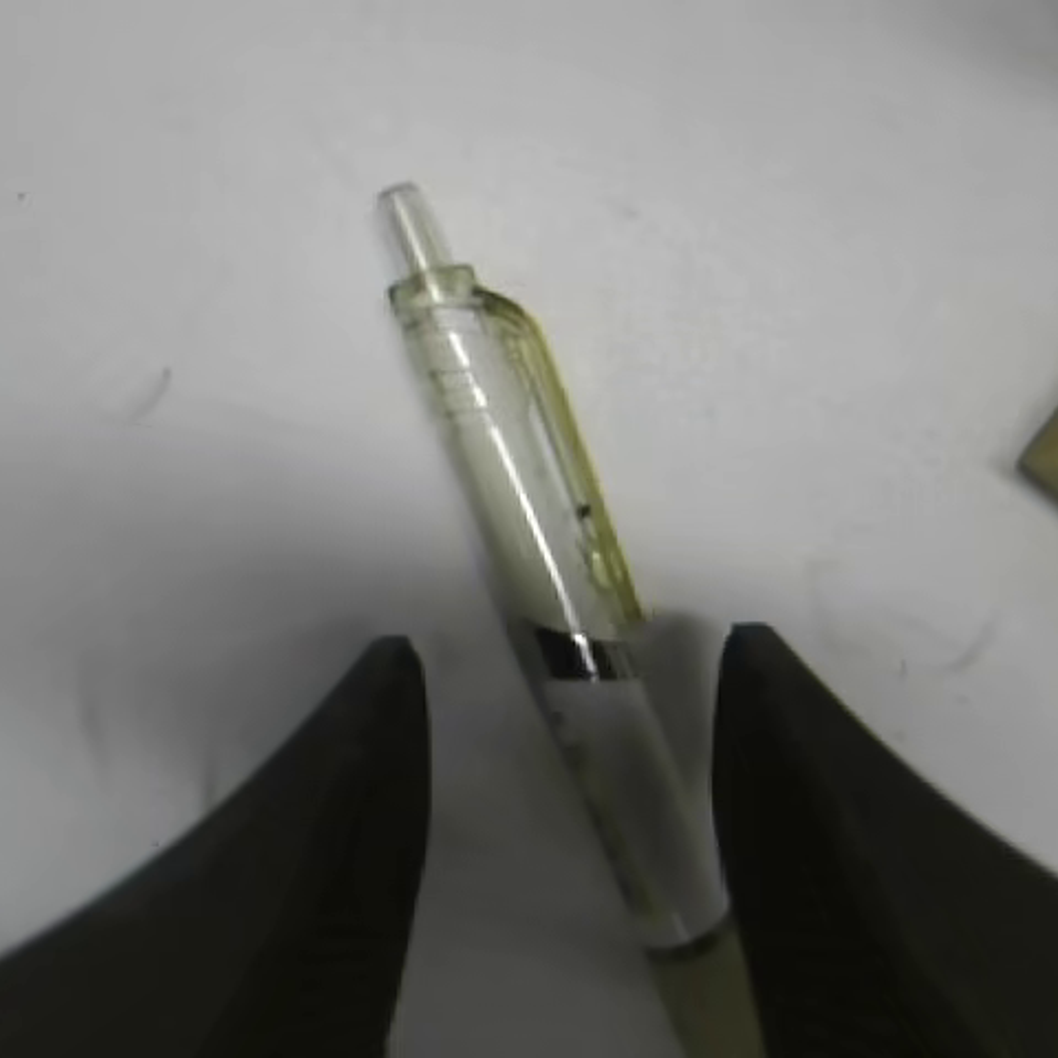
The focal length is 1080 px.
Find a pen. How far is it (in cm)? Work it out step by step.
Location: (481, 358)
Endpoints: (512, 638), (634, 594)
Size in the image = √((634 - 512)² + (638 - 594)²) = 130 px
Actual size ≈ 1.6 cm
Depth = focal length × actual size / size in the image = 1080 × 1.6 / 130 = 13.3 cm
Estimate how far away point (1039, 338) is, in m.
0.134
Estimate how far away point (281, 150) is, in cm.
13.3
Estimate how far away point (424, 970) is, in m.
0.134
